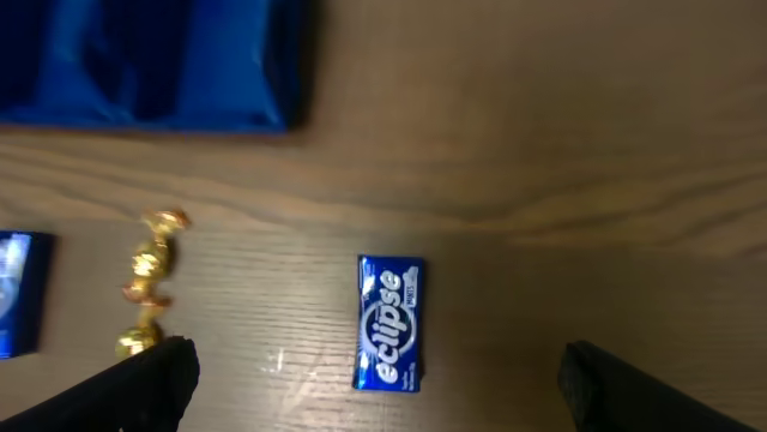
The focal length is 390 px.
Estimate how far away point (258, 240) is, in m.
0.257
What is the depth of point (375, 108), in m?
0.270
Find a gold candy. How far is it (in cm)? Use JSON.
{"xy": [152, 257], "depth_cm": 24.5}
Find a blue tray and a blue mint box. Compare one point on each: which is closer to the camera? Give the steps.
Blue tray: at (176, 65), depth ≈ 26.5 cm
Blue mint box: at (387, 372), depth ≈ 22.1 cm
Depths: 22.1 < 26.5
Answer: blue mint box
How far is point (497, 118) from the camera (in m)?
0.266
